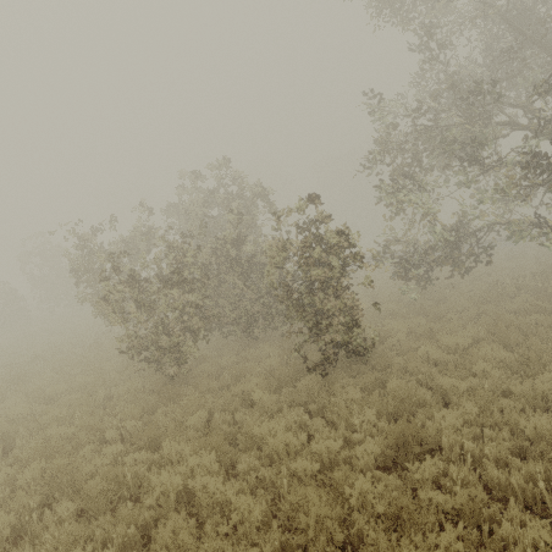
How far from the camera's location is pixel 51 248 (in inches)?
1208

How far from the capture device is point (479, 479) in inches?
237

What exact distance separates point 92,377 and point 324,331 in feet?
24.2

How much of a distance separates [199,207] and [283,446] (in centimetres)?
1195

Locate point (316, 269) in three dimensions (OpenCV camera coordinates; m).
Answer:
(0.88, -0.18, 8.90)

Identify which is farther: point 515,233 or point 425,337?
point 515,233

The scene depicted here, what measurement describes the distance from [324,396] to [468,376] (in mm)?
3001

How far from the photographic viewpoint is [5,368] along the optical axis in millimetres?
15461

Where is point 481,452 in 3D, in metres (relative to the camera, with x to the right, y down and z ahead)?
(2.99, 2.57, 6.21)

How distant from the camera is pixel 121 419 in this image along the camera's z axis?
967cm

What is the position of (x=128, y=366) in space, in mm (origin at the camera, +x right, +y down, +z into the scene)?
(-4694, 2846, 12211)

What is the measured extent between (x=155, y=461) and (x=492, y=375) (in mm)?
6784

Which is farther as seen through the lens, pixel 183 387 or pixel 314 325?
pixel 183 387

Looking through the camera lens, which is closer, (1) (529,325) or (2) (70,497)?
(2) (70,497)

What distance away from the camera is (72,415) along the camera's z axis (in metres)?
9.76

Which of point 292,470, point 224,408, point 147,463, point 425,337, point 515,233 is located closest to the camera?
point 292,470

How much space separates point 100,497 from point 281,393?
416 centimetres

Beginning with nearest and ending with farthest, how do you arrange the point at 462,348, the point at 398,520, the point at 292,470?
the point at 398,520 → the point at 292,470 → the point at 462,348

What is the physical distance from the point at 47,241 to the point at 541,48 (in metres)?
33.1

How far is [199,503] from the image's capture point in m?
5.71

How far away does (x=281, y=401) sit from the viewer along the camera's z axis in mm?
9106

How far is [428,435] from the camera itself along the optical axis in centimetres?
690
